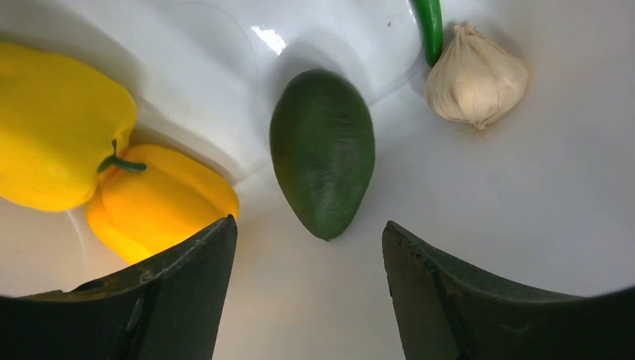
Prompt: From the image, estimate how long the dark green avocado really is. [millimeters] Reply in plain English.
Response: Around 98 mm long.

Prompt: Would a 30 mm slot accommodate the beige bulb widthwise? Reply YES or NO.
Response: NO

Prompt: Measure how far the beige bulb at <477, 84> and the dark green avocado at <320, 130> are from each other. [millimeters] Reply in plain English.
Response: Roughly 81 mm.

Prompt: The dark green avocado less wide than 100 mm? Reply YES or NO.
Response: YES

